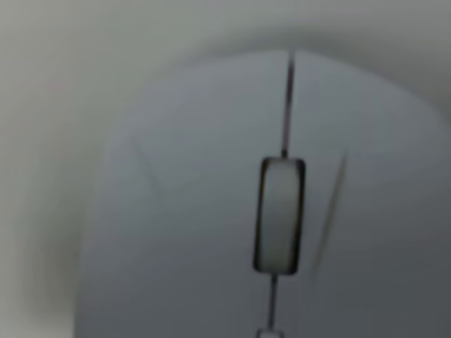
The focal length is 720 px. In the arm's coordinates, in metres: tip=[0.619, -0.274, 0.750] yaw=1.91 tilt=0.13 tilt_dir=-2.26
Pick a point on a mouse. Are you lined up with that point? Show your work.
Mouse: pixel (276, 245)
Where the gripper would land: (239, 318)
Gap right in the picture ≈ 0.005 m
Gap up in the picture ≈ 0.020 m
Picture right, in the arm's axes = (cos(yaw), sin(yaw)) = (cos(1.91), sin(1.91)) = (-0.333, 0.943)
Picture up, in the arm's axes = (-sin(yaw), cos(yaw)) = (-0.943, -0.333)
Move = gap right × picture right + gap up × picture up = 0.005 × (-0.333, 0.943) + 0.020 × (-0.943, -0.333) = (-0.021, -0.002) m
New position = tip + move = (0.619, -0.274) + (-0.021, -0.002) = (0.598, -0.276) m
Distance to move = √((-0.021)² + (-0.002)²) = 0.021 m
Lined up (within 0.02 m)? 0.021 ≥ 0.02, so no
